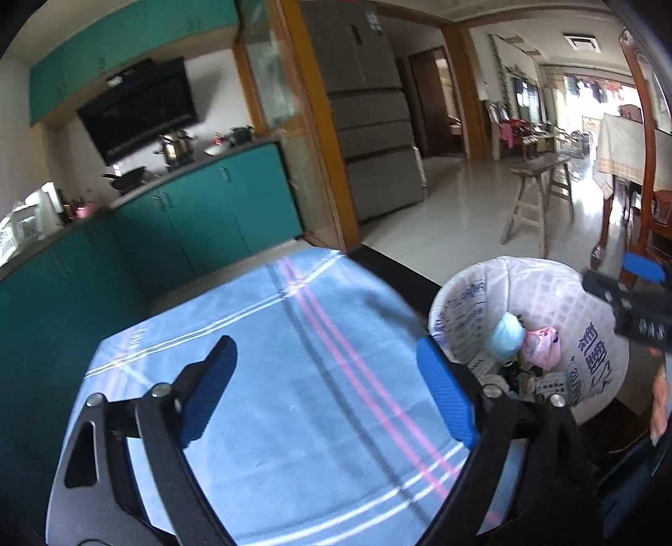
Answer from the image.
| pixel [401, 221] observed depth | 1807 mm |
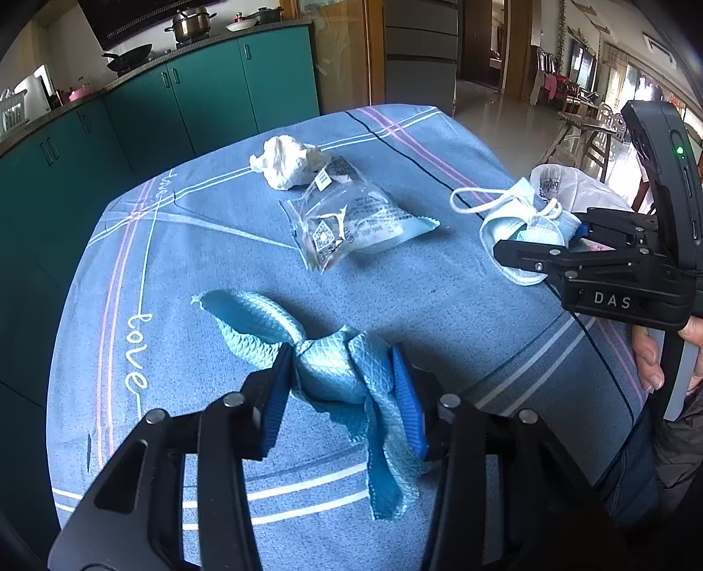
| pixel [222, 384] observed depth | 133 mm |
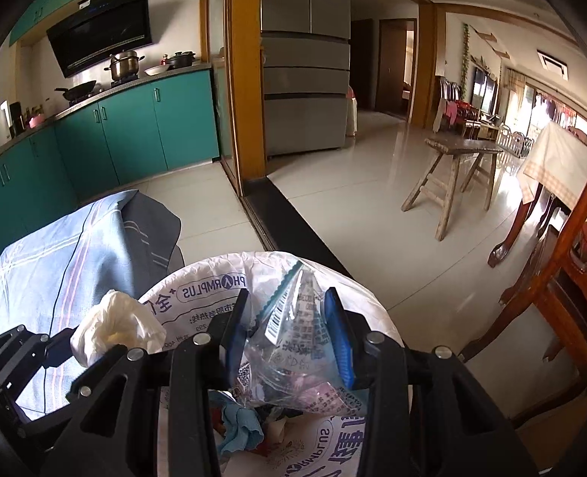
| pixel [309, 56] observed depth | 1289 mm |
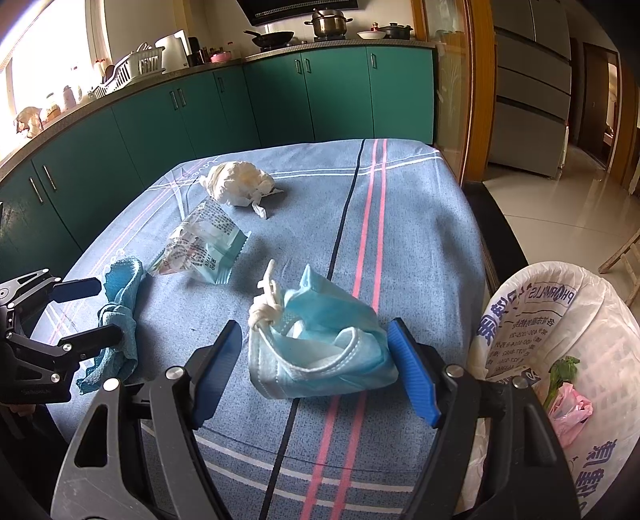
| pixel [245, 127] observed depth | 1476 mm |
